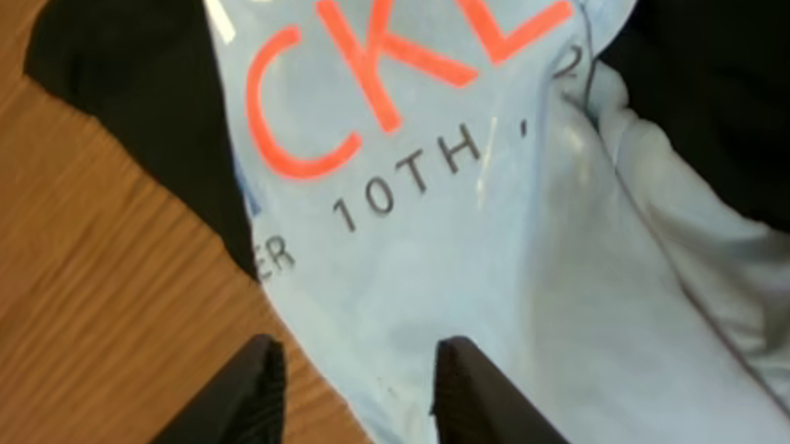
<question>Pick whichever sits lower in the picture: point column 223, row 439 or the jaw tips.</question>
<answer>Point column 223, row 439.</answer>
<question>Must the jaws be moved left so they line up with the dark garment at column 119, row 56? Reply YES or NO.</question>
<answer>YES</answer>
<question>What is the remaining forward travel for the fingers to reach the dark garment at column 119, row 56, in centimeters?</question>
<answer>Approximately 20.7 cm.</answer>
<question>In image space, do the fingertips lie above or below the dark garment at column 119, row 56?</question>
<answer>Below.</answer>
